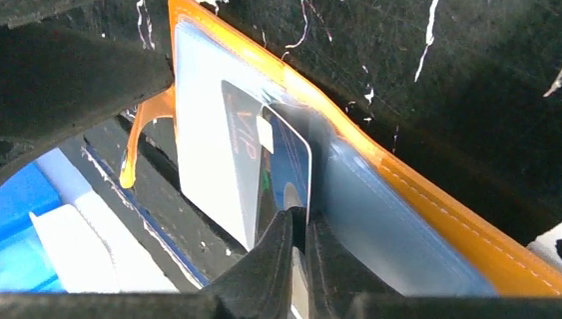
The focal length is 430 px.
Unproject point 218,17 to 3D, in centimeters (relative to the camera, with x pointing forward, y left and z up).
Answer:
(14.9, 2.1, 4.8)

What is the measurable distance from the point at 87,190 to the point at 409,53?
39.0 cm

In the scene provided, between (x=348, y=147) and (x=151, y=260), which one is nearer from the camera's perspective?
(x=348, y=147)

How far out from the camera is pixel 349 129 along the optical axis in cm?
12.3

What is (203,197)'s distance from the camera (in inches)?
8.20

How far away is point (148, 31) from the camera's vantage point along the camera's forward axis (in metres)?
0.191

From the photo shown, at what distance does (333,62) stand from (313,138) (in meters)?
0.024

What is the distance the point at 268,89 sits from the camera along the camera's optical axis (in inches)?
5.51

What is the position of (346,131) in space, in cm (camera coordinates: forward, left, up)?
(12.4, -1.9, 0.8)

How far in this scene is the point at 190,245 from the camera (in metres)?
0.290

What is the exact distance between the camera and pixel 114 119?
0.952 ft

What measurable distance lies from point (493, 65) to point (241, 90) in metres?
0.084

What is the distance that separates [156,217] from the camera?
31.3 centimetres

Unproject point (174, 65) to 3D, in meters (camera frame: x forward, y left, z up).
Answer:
(0.174, 0.042, 0.037)

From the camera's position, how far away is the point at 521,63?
3.32 inches

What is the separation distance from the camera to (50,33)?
176 mm

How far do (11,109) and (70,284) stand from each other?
498 mm

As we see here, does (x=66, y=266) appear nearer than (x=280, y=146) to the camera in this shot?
No

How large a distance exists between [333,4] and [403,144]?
4.1cm

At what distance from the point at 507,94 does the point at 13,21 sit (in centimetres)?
10.2

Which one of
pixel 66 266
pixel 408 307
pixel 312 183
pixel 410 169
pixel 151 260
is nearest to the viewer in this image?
pixel 408 307

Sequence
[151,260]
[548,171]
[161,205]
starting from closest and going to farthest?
[548,171] → [161,205] → [151,260]

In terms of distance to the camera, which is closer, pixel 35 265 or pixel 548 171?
pixel 548 171
